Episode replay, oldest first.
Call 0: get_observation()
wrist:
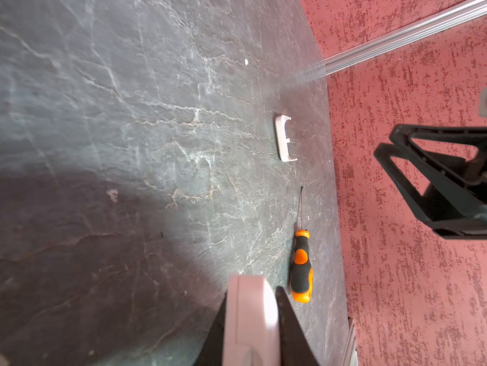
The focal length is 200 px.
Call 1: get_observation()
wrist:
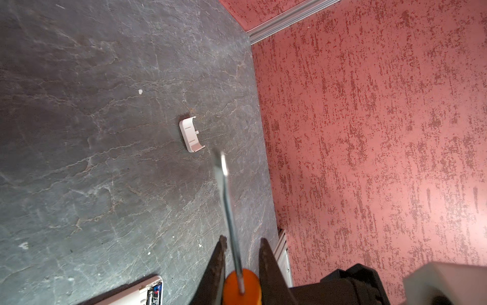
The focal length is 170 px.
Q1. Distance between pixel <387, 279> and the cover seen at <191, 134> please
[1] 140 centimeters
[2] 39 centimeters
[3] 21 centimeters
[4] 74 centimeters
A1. [4] 74 centimeters

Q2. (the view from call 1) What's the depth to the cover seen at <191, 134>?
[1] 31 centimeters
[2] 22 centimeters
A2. [1] 31 centimeters

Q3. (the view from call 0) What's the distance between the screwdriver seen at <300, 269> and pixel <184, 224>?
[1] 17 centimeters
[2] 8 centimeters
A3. [1] 17 centimeters

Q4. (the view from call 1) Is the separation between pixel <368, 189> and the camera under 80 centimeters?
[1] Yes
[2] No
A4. [1] Yes

